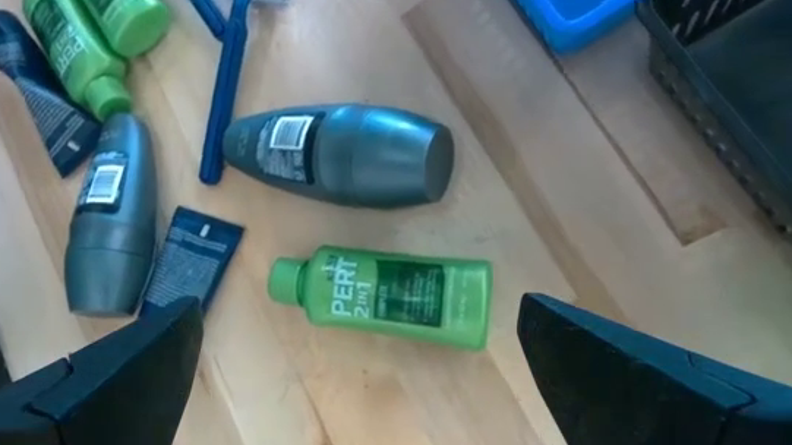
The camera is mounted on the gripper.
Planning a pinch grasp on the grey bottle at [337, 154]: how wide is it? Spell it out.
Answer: Four centimetres
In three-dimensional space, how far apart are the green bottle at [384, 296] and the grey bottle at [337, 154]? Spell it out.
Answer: Six centimetres
